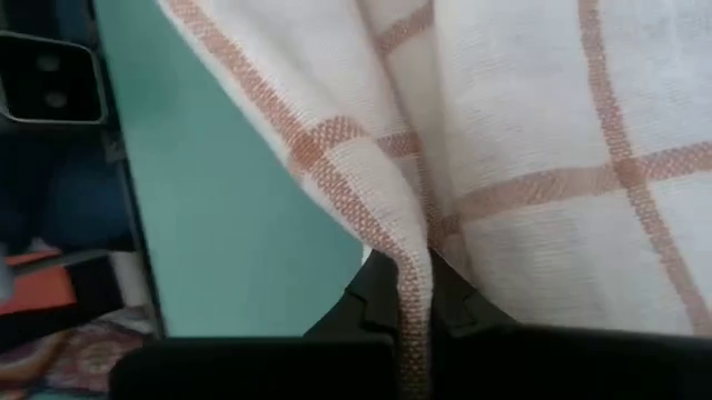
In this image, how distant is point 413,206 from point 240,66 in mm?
66

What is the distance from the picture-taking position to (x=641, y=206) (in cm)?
11.1

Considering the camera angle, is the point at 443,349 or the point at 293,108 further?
the point at 293,108

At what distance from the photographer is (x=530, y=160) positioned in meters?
0.116

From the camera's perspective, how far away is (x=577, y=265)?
0.366 feet

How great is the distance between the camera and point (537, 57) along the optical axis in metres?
0.118

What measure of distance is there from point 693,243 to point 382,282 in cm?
9.8

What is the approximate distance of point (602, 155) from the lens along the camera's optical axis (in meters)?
0.114

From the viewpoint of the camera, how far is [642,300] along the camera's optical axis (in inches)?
4.26

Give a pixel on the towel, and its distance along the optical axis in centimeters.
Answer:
(411, 250), 9.0 centimeters

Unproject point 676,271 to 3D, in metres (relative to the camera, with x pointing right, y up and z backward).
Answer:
(0.094, -0.020, -0.107)

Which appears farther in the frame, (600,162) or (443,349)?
(600,162)

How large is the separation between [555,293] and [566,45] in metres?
0.081

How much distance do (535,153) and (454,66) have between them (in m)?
0.040

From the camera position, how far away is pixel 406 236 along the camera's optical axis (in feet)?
0.297

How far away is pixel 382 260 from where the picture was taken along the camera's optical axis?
90mm

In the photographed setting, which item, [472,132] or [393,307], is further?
[472,132]

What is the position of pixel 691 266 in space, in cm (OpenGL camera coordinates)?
(9.8, -1.9, -10.6)
